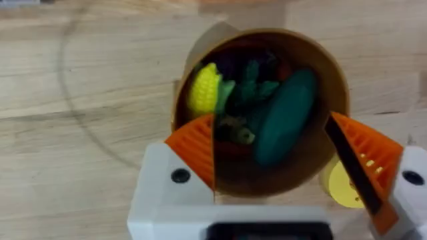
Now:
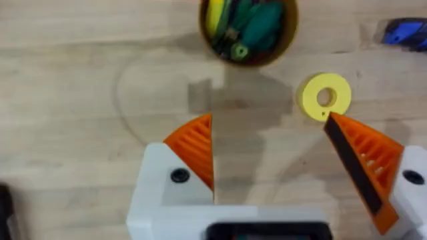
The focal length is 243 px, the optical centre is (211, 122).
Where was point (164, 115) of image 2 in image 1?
[126, 205]
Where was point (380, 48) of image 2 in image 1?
out of view
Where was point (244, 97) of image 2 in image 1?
hidden
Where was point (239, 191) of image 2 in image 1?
out of view
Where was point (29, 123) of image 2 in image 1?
out of view
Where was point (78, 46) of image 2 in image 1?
out of view
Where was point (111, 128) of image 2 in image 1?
[51, 225]
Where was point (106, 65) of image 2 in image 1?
[27, 138]
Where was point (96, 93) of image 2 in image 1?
[21, 179]
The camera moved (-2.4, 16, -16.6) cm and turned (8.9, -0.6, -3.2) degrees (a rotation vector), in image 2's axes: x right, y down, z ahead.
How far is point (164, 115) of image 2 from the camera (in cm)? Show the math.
Same point in image 1: (126, 205)
Lens distortion: small
Corrected for the turn = (126, 205) rotated by (-8.9, 0.6, 3.2) degrees = (117, 244)
Shift in y = 244 − 115 = 129 px
Pixels from centre = 244 − 122 = 122 px
Depth = (focal length × move down − pixels from centre × move ahead) / shift = (243 × 16 − 122 × (-16.6)) / 129 = (3888 − (-2025.2)) / 129 = 5913.2 / 129 = 45.8 cm
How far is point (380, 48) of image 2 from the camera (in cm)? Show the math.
Same point in image 1: out of view, so can't triangulate
Depth ≈ 45.5 cm
